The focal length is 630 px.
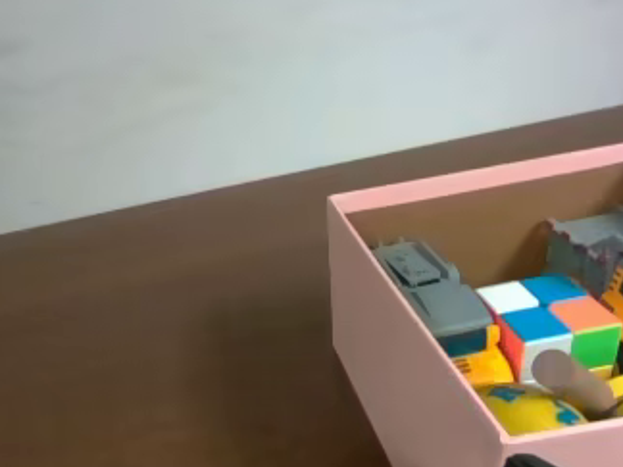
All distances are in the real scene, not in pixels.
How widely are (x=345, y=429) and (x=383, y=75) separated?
40.6 cm

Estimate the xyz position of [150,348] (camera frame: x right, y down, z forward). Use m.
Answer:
(-0.108, 0.077, 0.404)

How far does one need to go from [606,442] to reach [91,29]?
1.643 ft

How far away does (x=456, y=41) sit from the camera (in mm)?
656

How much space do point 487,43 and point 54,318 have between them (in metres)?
0.49

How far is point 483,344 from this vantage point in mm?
310

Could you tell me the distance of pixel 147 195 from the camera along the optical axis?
61.2 centimetres

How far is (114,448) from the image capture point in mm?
326

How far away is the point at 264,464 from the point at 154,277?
0.21 meters

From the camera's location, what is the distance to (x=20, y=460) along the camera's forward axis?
1.047 feet

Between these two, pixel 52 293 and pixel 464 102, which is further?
pixel 464 102

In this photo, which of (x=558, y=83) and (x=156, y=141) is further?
(x=558, y=83)

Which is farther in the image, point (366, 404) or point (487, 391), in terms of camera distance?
point (366, 404)

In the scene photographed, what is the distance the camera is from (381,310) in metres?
0.28

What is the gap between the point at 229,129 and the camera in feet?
2.02

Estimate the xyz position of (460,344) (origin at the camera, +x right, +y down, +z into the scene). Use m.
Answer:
(0.068, 0.053, 0.305)

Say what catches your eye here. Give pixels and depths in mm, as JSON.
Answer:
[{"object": "container", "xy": [404, 385], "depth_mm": 269}, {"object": "cube", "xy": [552, 319], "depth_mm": 328}]

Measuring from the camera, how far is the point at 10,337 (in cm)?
42.2
